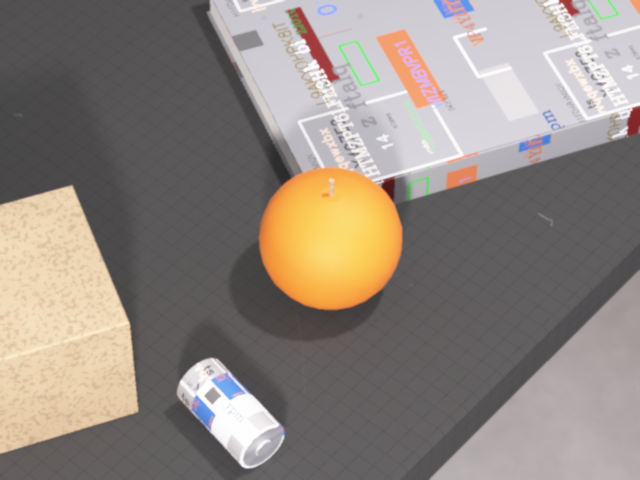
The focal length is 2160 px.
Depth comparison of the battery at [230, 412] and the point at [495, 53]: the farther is the point at [495, 53].
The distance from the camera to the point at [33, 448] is 101.7 cm.
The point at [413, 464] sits 101.5 cm from the camera.
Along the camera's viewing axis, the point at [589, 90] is 114.3 cm out.
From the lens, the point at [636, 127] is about 114.8 cm away.
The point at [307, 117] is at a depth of 112.9 cm.
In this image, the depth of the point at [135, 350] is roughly 105.5 cm.
